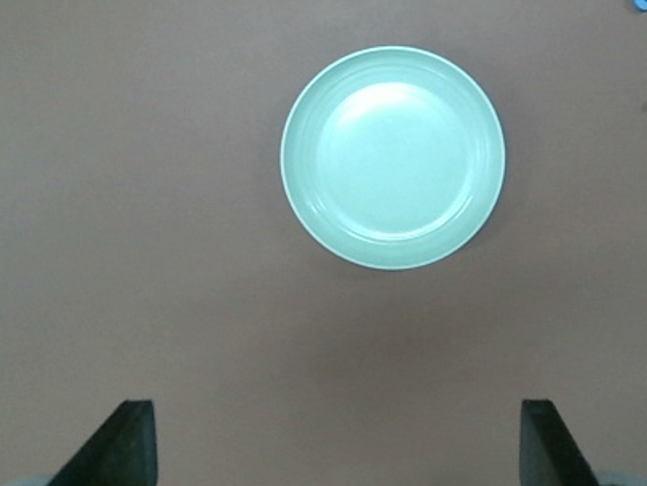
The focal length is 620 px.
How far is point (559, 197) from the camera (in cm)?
57.4
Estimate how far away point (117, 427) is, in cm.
13.3
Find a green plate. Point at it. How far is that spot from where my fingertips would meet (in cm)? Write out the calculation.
Where the fingertips would meet: at (339, 413), depth ≈ 16.4 cm
Green plate: at (393, 144), depth ≈ 56.3 cm
Forward = object depth − fingertip depth = 56.3 − 16.4 = 39.9 cm
Right of the fingertips ≈ 2.4 cm
Down from the fingertips ≈ -9.4 cm
Distance = √(forward² + right² + down²) = √(39.9² + 2.4² + (-9.4)²) = 41.1 cm
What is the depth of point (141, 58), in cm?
56.5
